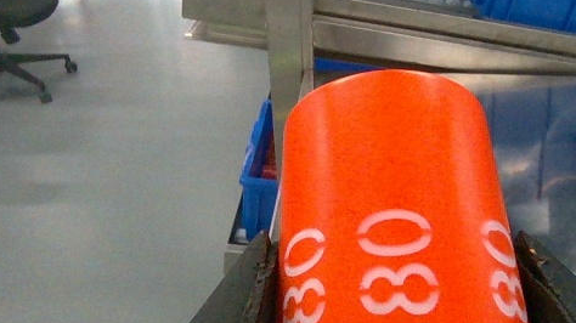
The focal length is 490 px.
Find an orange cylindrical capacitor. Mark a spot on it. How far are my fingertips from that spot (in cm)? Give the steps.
Where the fingertips would meet: at (393, 252), depth ≈ 10.0 cm
Orange cylindrical capacitor: at (384, 145), depth ≈ 8.5 cm
Ahead = object depth - fingertip depth = 8.5 - 10.0 = -1.5 cm
Right of the fingertips ≈ -0.3 cm
Down from the fingertips ≈ -2.2 cm
Distance = √(ahead² + right² + down²) = √((-1.5)² + (-0.3)² + (-2.2)²) = 2.7 cm
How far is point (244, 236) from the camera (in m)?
1.056
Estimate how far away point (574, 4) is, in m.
0.785
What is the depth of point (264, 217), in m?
1.017
